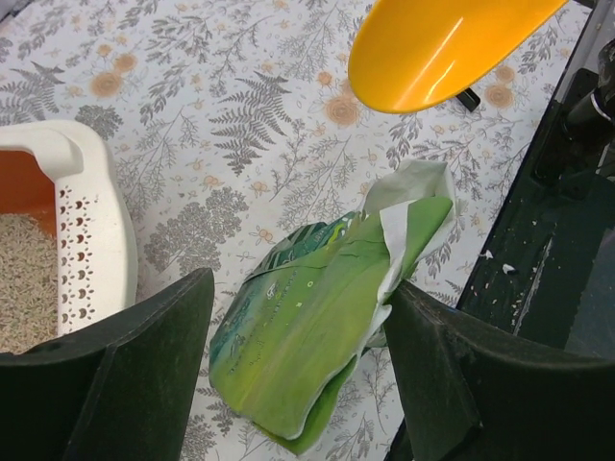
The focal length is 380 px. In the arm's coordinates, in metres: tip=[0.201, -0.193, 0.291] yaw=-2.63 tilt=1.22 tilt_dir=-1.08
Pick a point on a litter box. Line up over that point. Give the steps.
Litter box: at (56, 163)
Spot straight below the gripper: (286, 336)
Gap right in the picture: about -0.205 m
Gap up in the picture: about 0.133 m
Picture right, in the arm's axes = (cos(yaw), sin(yaw)) = (cos(-2.63), sin(-2.63)) = (-0.872, -0.490)
Picture up, in the arm's axes = (-sin(yaw), cos(yaw)) = (0.490, -0.872)
Move = gap right * picture right + gap up * picture up = -0.205 * (-0.872, -0.490) + 0.133 * (0.490, -0.872) = (0.244, -0.016) m
New position = tip + move = (0.201, -0.193) + (0.244, -0.016) = (0.445, -0.209) m
Length of the move = sqrt(0.244^2 + (-0.016)^2) = 0.245 m
Lined up already (within 0.02 m)? 0.245 >= 0.02, so no
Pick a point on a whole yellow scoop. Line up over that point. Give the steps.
Whole yellow scoop: at (419, 52)
Spot straight below the gripper: (286, 336)
Gap right in the picture: about 0.049 m
Gap up in the picture: about 0.088 m
Picture right, in the arm's axes = (cos(yaw), sin(yaw)) = (cos(-2.63), sin(-2.63)) = (-0.872, -0.490)
Picture up, in the arm's axes = (-sin(yaw), cos(yaw)) = (0.490, -0.872)
Move = gap right * picture right + gap up * picture up = 0.049 * (-0.872, -0.490) + 0.088 * (0.490, -0.872) = (0.000, -0.101) m
New position = tip + move = (0.201, -0.193) + (0.000, -0.101) = (0.201, -0.294) m
Length of the move = sqrt(0.000^2 + (-0.101)^2) = 0.101 m
Lined up already (within 0.02 m)? 0.101 >= 0.02, so no
